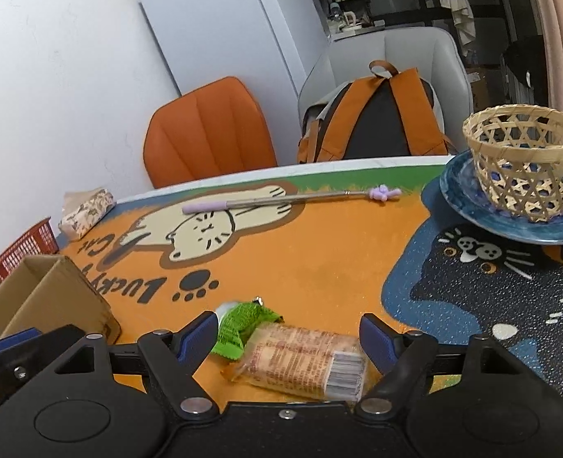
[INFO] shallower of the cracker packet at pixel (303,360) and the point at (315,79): The cracker packet at pixel (303,360)
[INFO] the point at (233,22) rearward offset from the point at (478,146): 69.0 cm
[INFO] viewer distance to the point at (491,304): 16.3 cm
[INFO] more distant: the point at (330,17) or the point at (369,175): The point at (330,17)
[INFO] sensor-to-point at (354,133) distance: 60.4 cm
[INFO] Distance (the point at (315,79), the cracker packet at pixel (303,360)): 77.3 cm
